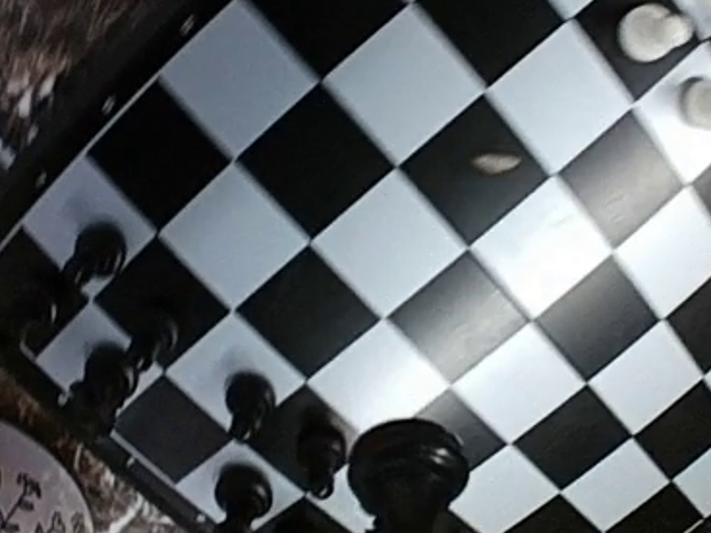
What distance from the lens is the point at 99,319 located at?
0.638ft

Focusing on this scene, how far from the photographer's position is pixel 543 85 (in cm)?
17.4

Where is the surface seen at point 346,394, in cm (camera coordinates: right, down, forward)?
(-0.3, 4.0, 20.4)

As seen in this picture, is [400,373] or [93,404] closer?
[93,404]

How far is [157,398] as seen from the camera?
20.3cm

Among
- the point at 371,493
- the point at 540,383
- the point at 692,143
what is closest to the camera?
the point at 371,493

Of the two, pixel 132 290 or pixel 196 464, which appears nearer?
pixel 132 290

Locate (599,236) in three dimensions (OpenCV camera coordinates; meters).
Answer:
(0.073, -0.008, 0.188)

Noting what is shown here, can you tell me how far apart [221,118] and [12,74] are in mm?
76

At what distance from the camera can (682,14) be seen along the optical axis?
6.57 inches

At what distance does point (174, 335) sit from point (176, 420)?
0.106 ft

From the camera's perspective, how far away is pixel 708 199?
18.5 centimetres

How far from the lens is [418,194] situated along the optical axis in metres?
0.183

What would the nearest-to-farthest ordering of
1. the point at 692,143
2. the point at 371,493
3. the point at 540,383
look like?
1. the point at 371,493
2. the point at 692,143
3. the point at 540,383

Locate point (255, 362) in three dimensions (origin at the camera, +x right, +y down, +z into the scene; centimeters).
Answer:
(-3.0, 2.9, 20.0)

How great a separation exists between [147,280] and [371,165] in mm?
74

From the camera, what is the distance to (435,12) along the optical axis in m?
0.167

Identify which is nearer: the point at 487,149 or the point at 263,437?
the point at 487,149

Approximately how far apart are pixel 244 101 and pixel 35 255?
0.081 metres

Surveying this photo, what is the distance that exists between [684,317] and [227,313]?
145 mm

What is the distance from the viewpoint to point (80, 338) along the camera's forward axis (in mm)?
196

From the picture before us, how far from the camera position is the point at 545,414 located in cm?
20.8

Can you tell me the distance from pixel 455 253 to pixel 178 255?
80mm
